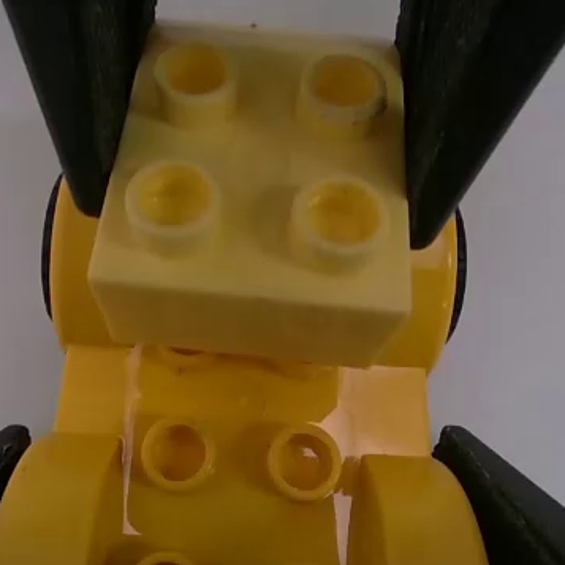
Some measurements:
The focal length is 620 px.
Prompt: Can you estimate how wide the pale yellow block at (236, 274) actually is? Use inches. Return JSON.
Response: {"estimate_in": 1.3}

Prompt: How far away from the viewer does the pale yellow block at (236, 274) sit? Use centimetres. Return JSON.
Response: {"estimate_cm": 6.6}

